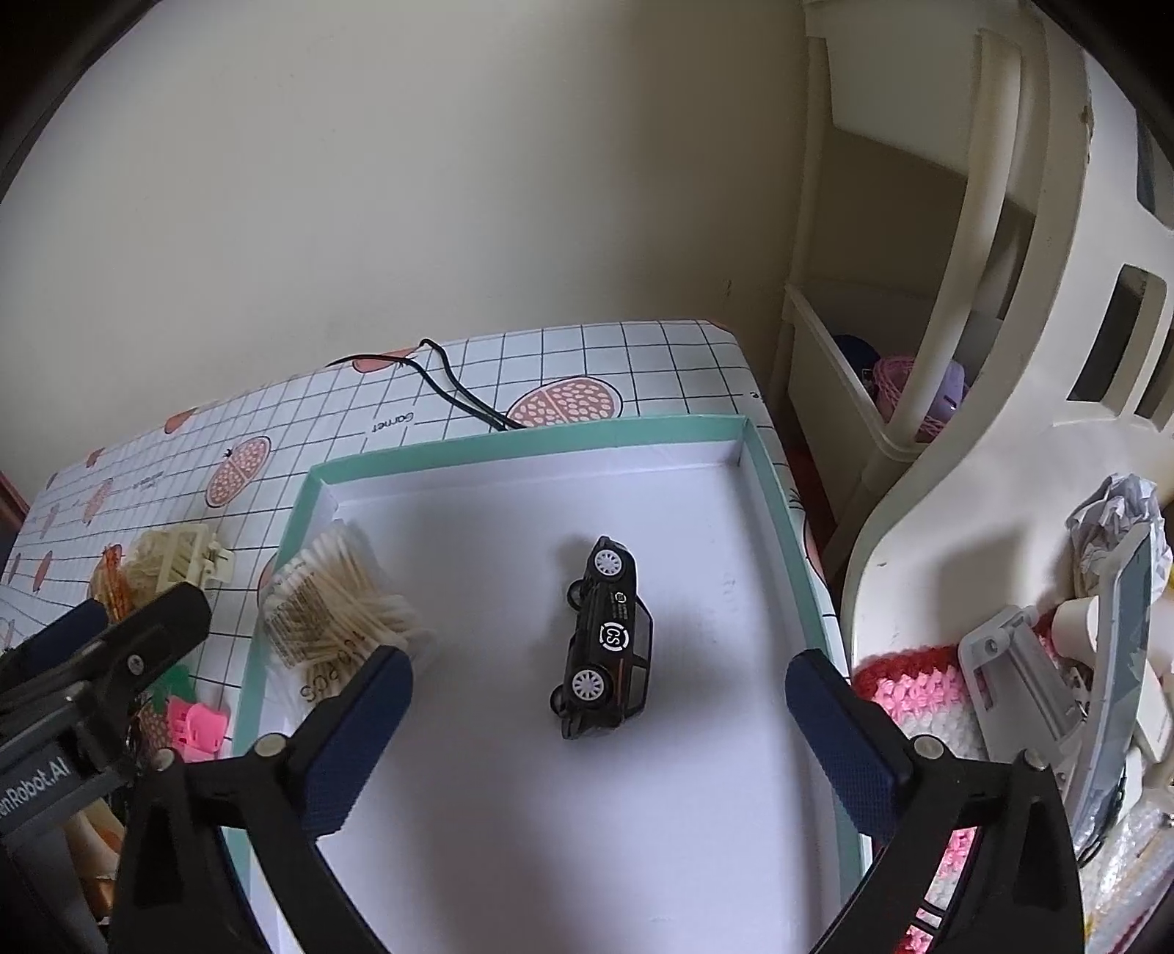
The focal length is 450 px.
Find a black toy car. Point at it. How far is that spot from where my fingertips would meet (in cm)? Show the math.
Where the fingertips would meet: pixel (599, 642), depth ≈ 12.9 cm
Black toy car: pixel (609, 657), depth ≈ 13.8 cm
Ahead = object depth − fingertip depth = 13.8 − 12.9 = 0.9 cm
Right of the fingertips ≈ 0.3 cm
Down from the fingertips ≈ 0.8 cm
Total distance = √(ahead² + right² + down²) = √(0.9² + 0.3² + 0.8²) = 1.2 cm
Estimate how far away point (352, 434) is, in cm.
26.4
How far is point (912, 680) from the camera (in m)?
0.154
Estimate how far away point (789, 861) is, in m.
0.115
